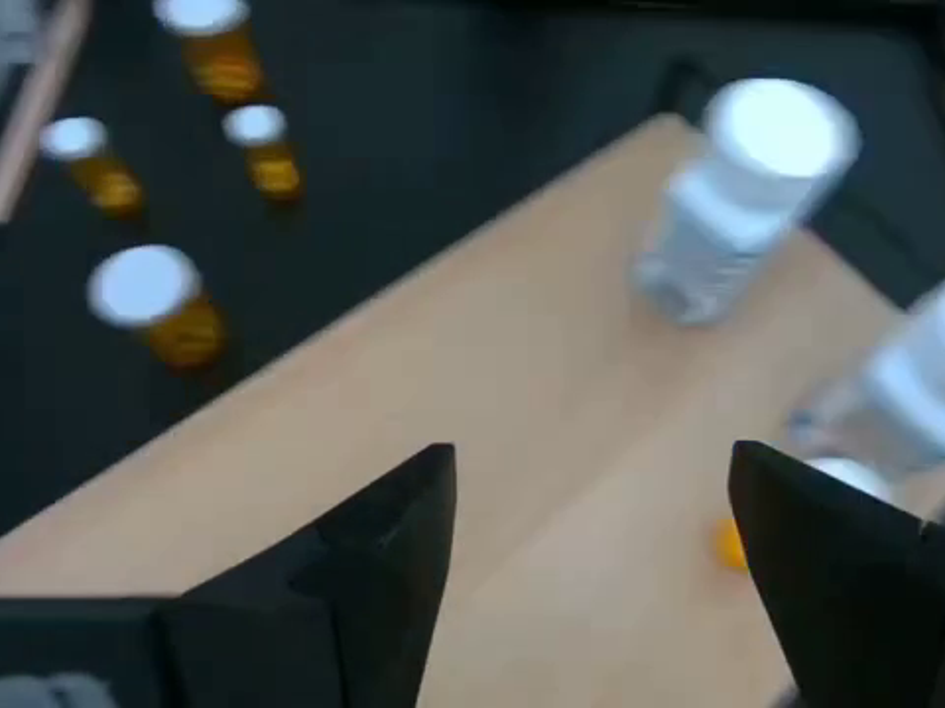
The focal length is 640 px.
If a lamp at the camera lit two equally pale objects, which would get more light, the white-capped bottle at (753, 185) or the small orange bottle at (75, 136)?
The white-capped bottle.
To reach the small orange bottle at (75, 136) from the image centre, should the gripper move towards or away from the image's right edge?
Away from.
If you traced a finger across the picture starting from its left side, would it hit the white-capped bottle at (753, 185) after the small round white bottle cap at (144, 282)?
Yes.
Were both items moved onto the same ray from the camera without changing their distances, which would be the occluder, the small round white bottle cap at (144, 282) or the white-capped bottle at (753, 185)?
The white-capped bottle.
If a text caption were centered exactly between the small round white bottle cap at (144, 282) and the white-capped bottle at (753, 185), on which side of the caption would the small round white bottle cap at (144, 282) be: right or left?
Left.
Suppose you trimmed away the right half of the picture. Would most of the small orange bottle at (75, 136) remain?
Yes.
